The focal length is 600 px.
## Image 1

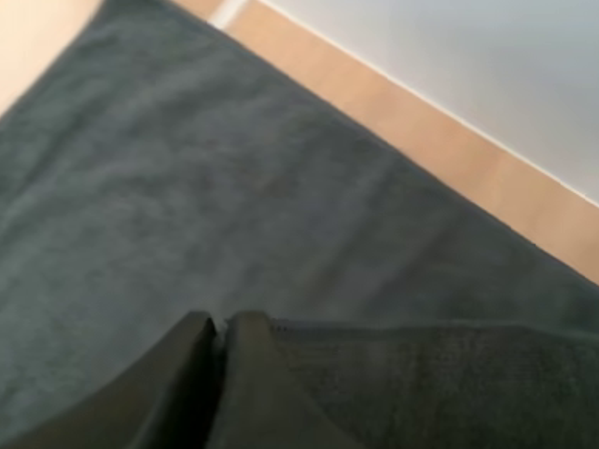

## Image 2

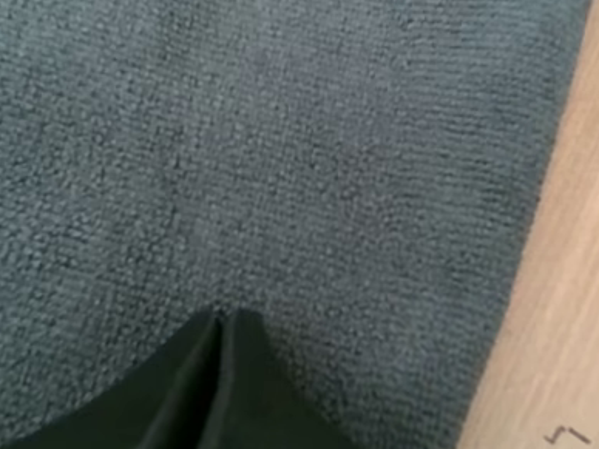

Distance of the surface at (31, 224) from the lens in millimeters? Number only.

121

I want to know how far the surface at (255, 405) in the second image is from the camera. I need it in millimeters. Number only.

80

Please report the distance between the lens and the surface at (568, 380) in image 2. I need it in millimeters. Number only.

133

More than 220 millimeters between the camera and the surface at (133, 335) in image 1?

yes

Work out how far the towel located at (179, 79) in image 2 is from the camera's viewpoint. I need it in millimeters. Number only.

135

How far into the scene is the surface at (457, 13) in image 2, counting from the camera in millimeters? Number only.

136

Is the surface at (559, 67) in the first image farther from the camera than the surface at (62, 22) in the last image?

yes

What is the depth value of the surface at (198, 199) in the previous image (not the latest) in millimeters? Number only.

360

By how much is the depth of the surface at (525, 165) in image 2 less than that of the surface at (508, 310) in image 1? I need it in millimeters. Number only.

187

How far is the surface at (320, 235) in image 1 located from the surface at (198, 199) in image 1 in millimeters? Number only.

77

